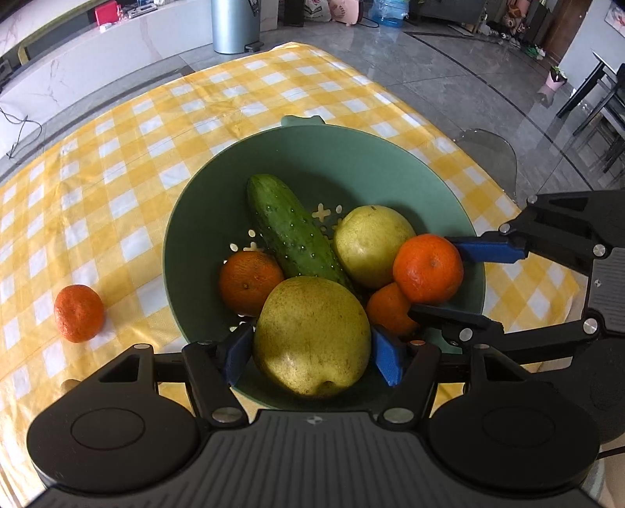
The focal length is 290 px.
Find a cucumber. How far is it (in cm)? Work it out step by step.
Position in the image: (292, 230)
Opposite edges: (273, 255), (320, 227)
Size in the image = sqrt((320 - 273)^2 + (255 - 227)^2) = 55 px
Physical size ≈ 3.9 cm
Depth = focal length * physical size / size in the image = 290 * 3.9 / 55 = 20.6 cm
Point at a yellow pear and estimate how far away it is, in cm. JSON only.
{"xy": [371, 242], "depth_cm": 19.4}
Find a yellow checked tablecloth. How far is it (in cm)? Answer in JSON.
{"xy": [116, 175], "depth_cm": 26.5}
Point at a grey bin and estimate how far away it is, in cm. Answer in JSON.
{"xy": [234, 23], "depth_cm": 100.6}
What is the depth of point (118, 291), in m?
0.21
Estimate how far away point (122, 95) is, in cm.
96.5
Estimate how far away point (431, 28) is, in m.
1.85
